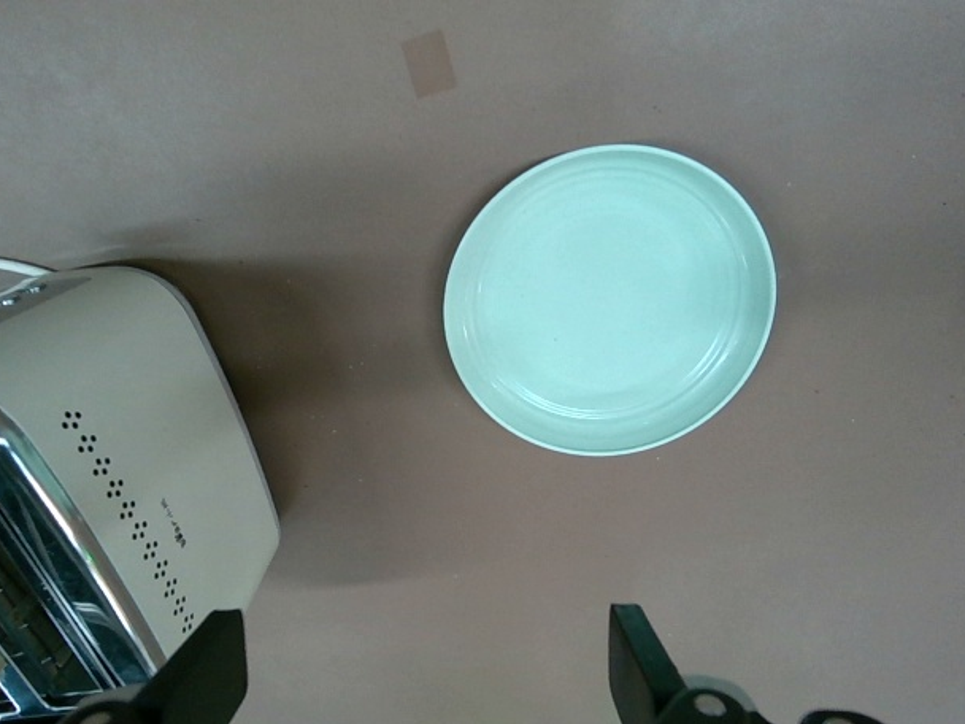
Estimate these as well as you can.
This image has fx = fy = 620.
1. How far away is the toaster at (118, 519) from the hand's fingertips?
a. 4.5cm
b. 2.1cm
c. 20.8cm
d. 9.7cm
c
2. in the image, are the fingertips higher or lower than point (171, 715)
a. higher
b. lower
a
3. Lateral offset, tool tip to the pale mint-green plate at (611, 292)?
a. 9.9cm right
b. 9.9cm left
a
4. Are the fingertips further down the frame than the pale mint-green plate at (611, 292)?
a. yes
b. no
a
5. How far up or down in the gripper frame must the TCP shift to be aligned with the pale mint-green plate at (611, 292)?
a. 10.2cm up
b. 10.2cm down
a
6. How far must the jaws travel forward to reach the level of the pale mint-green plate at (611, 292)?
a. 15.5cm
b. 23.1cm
b
